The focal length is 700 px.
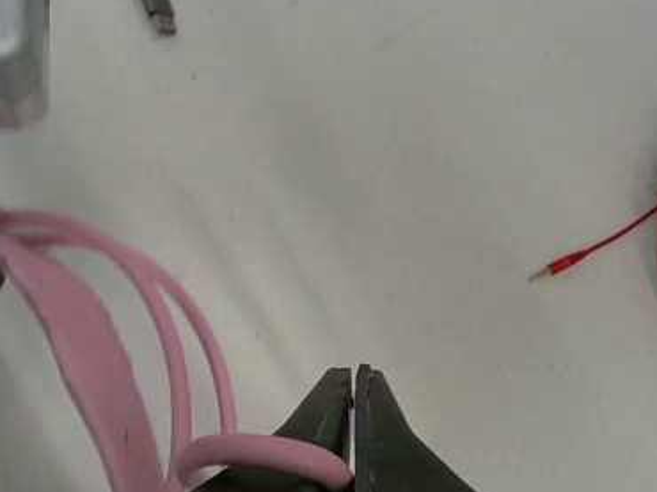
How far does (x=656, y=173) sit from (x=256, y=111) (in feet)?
0.849

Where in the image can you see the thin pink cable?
(251, 455)

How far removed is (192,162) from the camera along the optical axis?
433 millimetres

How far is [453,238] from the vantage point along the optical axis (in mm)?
425

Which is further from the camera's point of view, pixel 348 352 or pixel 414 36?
pixel 414 36

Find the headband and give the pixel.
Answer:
(82, 365)

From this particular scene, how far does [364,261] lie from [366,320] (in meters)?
0.036

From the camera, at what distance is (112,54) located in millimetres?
450

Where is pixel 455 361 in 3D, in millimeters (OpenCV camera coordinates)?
(76, 69, 405)

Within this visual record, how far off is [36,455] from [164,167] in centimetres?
17.9

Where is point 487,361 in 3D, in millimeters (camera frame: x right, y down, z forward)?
(95, 69, 406)

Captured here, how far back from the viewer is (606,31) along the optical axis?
466 mm

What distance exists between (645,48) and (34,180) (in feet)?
1.310

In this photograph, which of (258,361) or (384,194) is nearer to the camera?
(258,361)

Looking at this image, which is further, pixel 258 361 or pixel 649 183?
pixel 649 183

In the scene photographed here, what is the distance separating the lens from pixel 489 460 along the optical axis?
390 millimetres

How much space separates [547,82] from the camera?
17.89 inches

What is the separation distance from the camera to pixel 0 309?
406 mm

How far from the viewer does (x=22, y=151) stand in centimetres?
43.2
